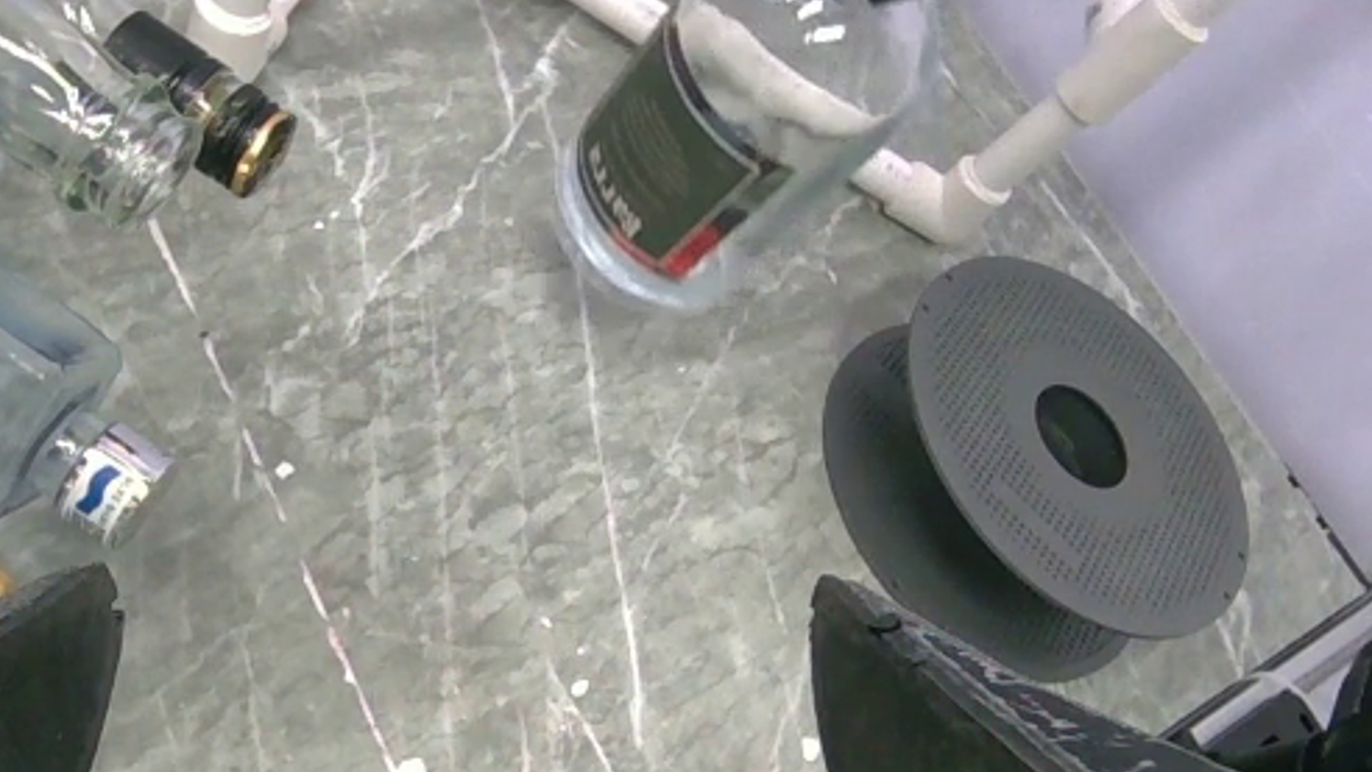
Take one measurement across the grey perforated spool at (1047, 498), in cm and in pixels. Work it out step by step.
Actual span: about 17.1 cm
Opposite edges: (913, 319), (1152, 638)
Span in the image = sqrt((1152 - 913)^2 + (638 - 319)^2) = 399 px
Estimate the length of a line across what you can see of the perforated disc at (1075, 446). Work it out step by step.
Actual span: about 19.3 cm
Opposite edges: (949, 273), (1203, 623)
Span in the image = sqrt((1203 - 949)^2 + (623 - 273)^2) = 432 px
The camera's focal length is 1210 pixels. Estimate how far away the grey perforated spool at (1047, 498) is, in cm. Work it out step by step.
Distance from the camera = focal length * actual span / span in the image = 1210 * 17.1 / 399 = 51.9 cm
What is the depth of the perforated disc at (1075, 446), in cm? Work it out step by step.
Distance from the camera = focal length * actual span / span in the image = 1210 * 19.3 / 432 = 54.1 cm
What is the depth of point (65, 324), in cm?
35.1
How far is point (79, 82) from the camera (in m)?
0.245
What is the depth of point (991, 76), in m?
0.799
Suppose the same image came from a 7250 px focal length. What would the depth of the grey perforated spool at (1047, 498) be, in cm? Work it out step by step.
Distance from the camera = focal length * actual span / span in the image = 7250 * 17.1 / 399 = 310.7 cm
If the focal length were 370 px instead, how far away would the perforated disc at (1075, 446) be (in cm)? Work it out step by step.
Distance from the camera = focal length * actual span / span in the image = 370 * 19.3 / 432 = 16.5 cm
